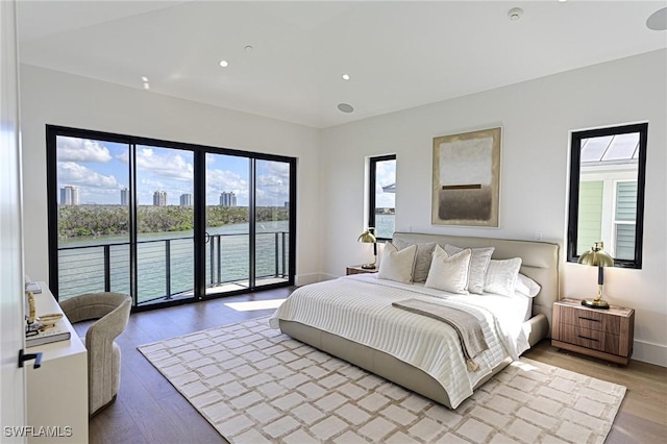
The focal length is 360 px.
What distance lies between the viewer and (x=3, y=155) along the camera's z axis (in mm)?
989

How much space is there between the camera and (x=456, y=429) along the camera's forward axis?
7.88 feet

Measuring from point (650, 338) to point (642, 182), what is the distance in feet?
5.07

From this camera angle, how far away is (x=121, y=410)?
2.61 m

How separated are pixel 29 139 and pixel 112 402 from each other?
3.14 m

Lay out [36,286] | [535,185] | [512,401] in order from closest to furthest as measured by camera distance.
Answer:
[512,401]
[36,286]
[535,185]

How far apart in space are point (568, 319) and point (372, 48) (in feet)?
12.1

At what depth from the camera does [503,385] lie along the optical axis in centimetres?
304

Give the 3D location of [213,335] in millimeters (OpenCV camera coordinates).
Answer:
(-1387, 1303, 4094)

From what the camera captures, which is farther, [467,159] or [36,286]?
[467,159]

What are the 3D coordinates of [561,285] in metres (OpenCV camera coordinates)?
(2.61, 0.72, 4.07)

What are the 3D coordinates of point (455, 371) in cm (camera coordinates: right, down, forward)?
(90, 110, 261)

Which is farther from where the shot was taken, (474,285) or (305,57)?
(305,57)

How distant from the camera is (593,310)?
3514mm

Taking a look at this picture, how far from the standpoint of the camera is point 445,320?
2.86 metres

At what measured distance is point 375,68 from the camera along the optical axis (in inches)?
184

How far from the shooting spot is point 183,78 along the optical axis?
4691mm

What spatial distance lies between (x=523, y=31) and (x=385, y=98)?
2.14 metres

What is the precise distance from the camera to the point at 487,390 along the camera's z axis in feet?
9.64

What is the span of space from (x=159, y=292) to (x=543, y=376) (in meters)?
4.88

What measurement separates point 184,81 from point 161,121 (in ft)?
2.17

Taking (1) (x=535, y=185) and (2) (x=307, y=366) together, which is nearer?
(2) (x=307, y=366)

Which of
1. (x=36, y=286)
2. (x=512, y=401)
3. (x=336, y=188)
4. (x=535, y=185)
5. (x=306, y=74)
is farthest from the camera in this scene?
(x=336, y=188)
